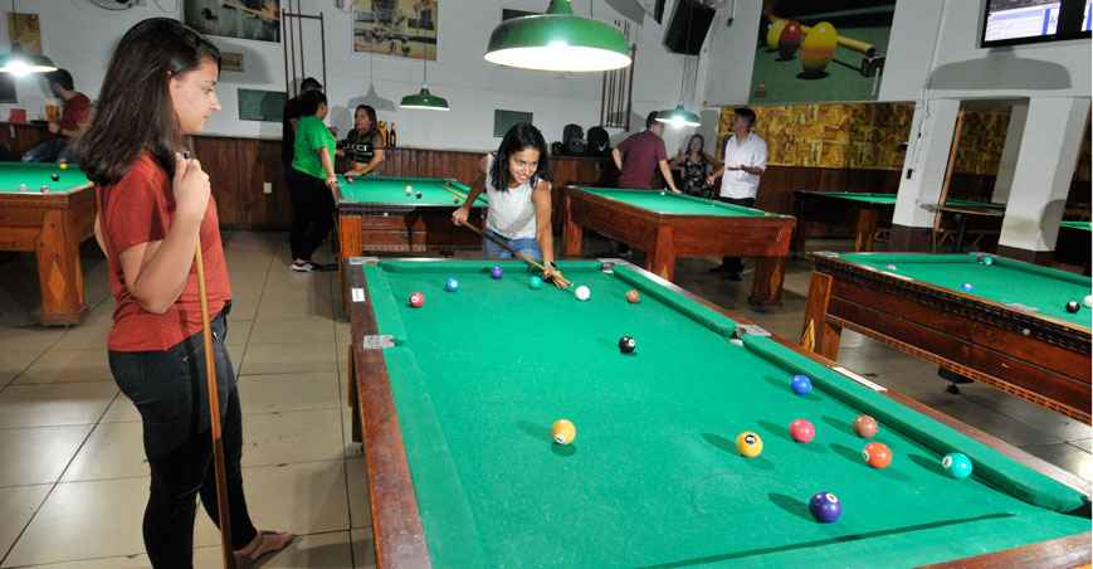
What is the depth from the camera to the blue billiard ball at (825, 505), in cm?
105.0
